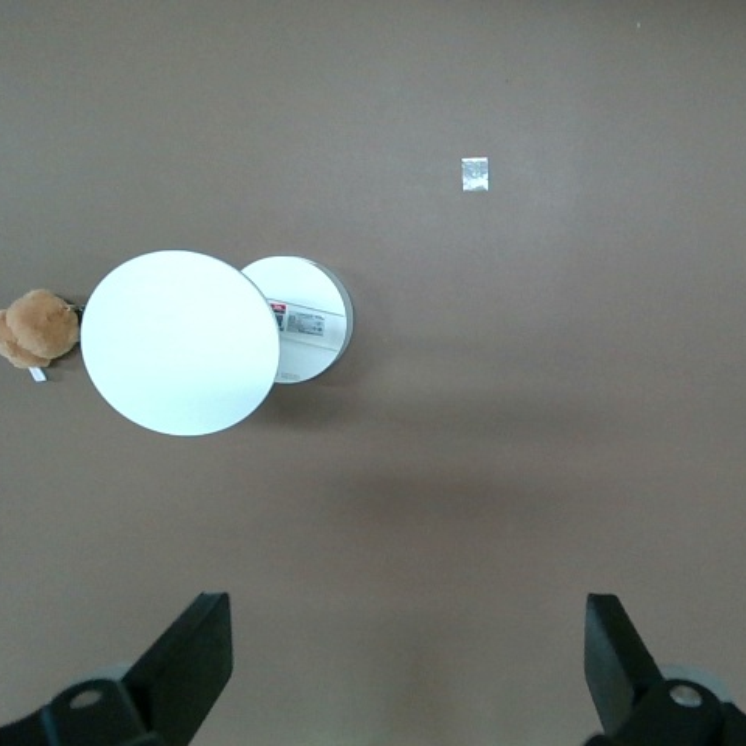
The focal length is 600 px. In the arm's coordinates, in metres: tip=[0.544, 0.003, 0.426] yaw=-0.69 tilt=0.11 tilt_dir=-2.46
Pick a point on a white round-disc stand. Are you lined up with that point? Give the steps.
White round-disc stand: at (179, 344)
Going straight down, the gripper lands at: (446, 354)
Gap right in the picture ≈ -0.161 m
Gap up in the picture ≈ 0.044 m
Picture right, in the arm's axes = (cos(yaw), sin(yaw)) = (cos(-0.69), sin(-0.69)) = (0.771, -0.637)
Picture up, in the arm's axes = (-sin(yaw), cos(yaw)) = (0.637, 0.771)
Move = gap right × picture right + gap up × picture up = -0.161 × (0.771, -0.637) + 0.044 × (0.637, 0.771) = (-0.096, 0.136) m
New position = tip + move = (0.544, 0.003) + (-0.096, 0.136) = (0.448, 0.139) m
Length of the move = √((-0.096)² + 0.136²) = 0.166 m
Lined up (within 0.02 m)? 0.166 ≥ 0.02, so no
